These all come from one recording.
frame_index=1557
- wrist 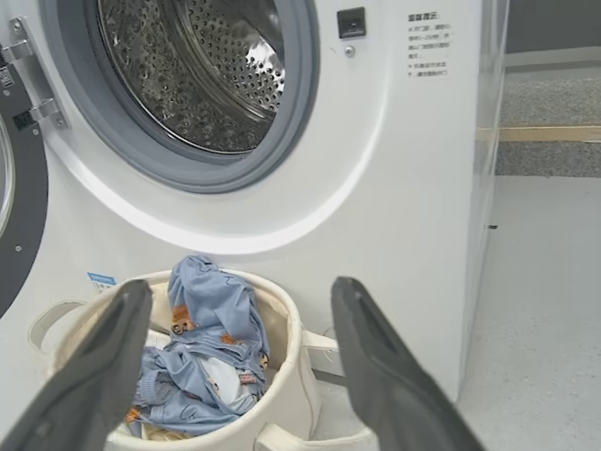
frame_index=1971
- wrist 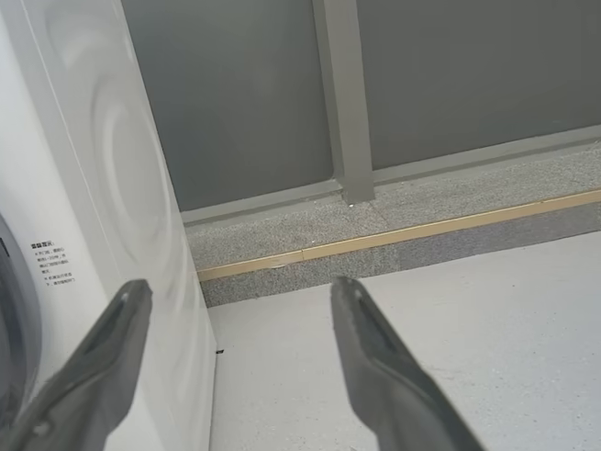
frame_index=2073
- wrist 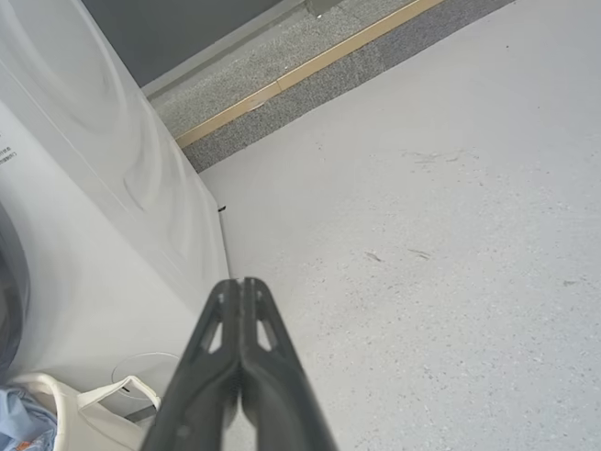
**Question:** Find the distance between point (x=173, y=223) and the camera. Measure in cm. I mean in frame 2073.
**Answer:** 63.6

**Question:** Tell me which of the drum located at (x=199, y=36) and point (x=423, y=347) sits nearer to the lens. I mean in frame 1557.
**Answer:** point (x=423, y=347)

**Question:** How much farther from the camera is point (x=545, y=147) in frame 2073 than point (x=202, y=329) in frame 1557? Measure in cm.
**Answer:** 19.2

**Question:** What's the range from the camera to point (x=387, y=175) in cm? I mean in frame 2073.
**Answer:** 85.5

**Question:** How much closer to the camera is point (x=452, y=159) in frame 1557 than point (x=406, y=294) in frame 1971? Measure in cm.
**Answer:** 71.9

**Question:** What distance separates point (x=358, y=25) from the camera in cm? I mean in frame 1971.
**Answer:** 117.5

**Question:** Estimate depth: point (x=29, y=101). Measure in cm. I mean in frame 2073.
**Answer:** 39.9

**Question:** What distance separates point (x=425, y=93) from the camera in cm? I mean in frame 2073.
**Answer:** 99.5

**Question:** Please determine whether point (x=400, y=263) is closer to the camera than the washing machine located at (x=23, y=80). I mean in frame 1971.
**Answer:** no

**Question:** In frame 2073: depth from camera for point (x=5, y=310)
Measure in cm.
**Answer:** 43.4

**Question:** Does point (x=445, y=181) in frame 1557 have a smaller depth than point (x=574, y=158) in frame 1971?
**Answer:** yes

